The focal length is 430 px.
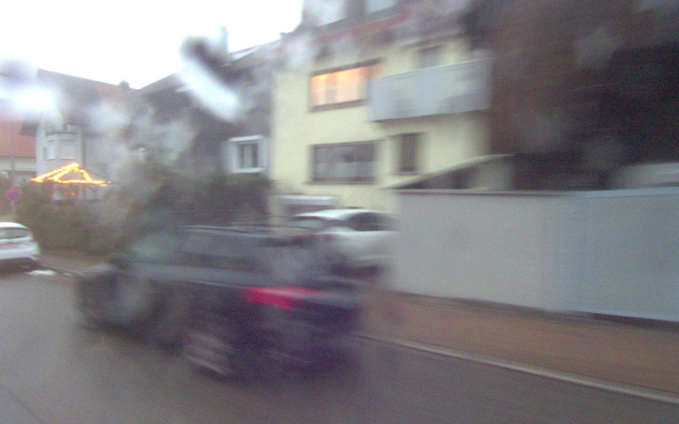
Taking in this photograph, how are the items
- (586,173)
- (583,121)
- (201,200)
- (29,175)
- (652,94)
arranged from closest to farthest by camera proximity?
(583,121), (652,94), (586,173), (201,200), (29,175)

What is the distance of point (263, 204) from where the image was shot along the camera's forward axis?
1622cm

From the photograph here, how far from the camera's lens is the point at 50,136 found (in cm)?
3129

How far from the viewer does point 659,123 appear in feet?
32.2

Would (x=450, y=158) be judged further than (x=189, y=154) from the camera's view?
No

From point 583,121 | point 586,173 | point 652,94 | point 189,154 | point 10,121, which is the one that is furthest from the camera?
point 10,121

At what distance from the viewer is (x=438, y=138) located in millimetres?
11197

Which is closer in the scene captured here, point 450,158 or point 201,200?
point 450,158

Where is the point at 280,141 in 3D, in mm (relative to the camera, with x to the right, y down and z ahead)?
(-2280, -2613, 16205)

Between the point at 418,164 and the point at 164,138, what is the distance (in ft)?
37.9

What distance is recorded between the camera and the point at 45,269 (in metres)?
12.5

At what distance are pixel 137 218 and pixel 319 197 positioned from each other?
600cm

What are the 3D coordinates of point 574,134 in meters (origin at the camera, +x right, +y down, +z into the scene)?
(3.25, -1.05, 6.19)

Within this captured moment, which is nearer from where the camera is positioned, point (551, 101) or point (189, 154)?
point (551, 101)

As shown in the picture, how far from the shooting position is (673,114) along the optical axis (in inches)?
380

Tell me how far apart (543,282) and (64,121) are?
111ft

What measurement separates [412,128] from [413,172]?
116cm

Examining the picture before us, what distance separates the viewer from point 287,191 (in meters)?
16.0

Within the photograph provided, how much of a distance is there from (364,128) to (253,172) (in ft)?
18.2

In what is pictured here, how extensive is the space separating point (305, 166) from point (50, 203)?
11831 mm

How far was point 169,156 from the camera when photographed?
59.8ft

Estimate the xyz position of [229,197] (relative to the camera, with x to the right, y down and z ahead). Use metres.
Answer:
(-3.82, -0.49, 14.62)

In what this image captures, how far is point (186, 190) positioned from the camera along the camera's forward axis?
12715 millimetres
